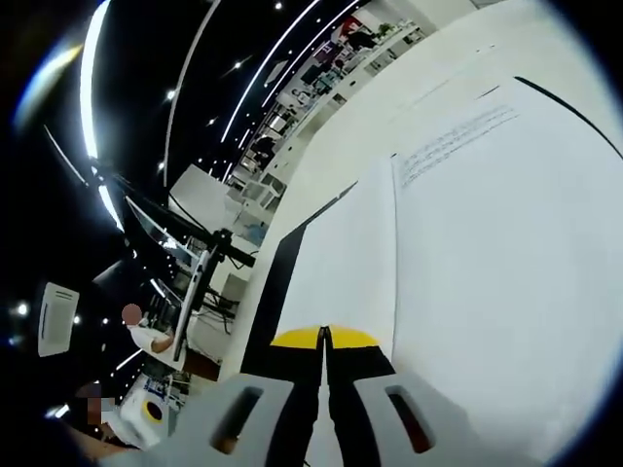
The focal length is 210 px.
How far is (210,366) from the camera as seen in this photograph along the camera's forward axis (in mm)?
1592

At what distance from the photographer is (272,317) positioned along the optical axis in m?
0.277

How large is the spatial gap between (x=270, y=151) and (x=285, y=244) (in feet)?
14.764

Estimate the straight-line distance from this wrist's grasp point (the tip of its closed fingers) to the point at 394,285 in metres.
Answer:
0.055

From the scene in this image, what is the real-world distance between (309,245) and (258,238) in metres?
3.584

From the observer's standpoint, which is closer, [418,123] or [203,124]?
[418,123]

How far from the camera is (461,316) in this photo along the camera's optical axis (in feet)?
0.256

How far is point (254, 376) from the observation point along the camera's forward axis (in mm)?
57

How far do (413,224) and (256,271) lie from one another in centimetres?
42.2

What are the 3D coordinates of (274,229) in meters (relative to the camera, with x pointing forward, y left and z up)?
(0.547, 0.121, 0.023)

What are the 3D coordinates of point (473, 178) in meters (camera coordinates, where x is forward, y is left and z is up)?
(0.107, -0.104, 0.040)

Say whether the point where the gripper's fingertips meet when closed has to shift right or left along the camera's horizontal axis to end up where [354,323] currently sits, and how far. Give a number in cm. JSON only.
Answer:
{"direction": "right", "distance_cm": 2.2}

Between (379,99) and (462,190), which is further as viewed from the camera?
(379,99)

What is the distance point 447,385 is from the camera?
0.063m

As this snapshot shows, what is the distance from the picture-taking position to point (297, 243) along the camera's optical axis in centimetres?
34.0

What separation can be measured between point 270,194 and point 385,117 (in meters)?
2.895

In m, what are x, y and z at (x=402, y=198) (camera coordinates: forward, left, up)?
(0.163, -0.070, 0.033)

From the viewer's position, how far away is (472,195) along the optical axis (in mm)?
104

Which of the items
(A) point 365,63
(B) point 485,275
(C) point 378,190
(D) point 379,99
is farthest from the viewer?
(A) point 365,63

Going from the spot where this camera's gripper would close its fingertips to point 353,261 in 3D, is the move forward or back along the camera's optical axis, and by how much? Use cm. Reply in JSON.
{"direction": "forward", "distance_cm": 5.8}

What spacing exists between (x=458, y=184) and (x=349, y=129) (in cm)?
41.0

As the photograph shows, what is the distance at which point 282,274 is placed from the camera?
0.326 metres

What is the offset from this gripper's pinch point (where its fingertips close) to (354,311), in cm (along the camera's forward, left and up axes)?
(2.3, -2.3, 0.5)

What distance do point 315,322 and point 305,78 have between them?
237.89 inches

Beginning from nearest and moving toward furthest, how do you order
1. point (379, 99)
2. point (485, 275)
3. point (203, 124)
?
point (485, 275)
point (379, 99)
point (203, 124)

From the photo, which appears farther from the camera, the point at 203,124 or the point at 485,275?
the point at 203,124

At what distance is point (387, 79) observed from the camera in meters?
0.456
